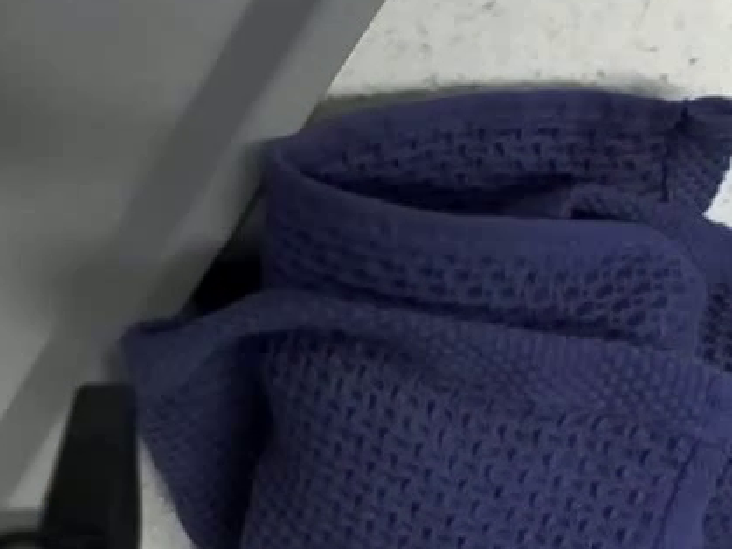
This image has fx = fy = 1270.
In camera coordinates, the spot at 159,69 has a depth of two hundred seventy-seven millimetres.
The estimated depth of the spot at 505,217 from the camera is two hundred ninety millimetres.
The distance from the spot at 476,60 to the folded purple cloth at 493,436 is eighty-five millimetres.
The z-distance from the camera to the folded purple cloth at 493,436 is two hundred seventy-three millimetres.
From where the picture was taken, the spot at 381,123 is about two hundred eighty-four millimetres away.
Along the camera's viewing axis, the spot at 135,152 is two hundred eighty-seven millimetres out.
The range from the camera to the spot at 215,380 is two hundred eighty-four millimetres.
